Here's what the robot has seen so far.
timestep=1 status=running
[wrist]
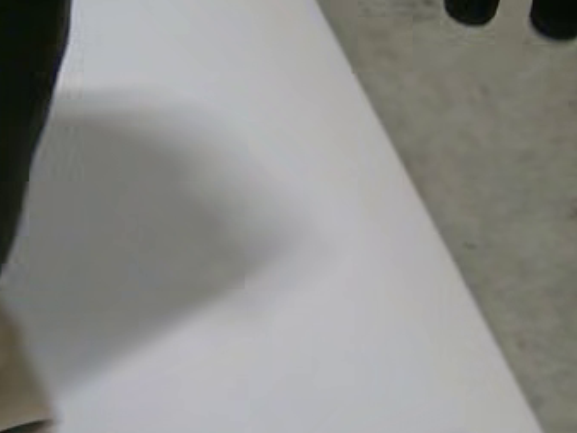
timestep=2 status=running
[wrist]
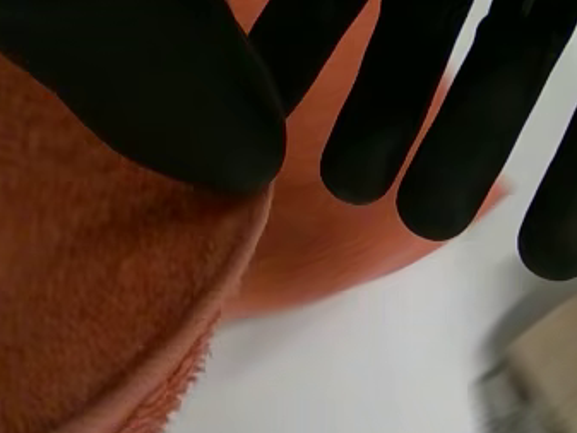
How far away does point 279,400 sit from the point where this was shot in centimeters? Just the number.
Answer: 22.2
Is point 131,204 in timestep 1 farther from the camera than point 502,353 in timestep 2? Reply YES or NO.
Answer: NO.
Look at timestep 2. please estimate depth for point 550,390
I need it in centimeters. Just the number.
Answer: 25.9
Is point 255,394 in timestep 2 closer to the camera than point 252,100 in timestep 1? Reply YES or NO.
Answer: YES.
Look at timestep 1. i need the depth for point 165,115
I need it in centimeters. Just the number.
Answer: 27.0
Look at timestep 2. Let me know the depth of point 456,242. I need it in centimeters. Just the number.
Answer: 30.8
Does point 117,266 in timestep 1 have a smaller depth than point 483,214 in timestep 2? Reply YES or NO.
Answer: YES.
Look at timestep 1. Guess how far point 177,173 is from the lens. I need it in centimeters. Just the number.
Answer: 25.7
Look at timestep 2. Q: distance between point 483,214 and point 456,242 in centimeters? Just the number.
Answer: 3.0
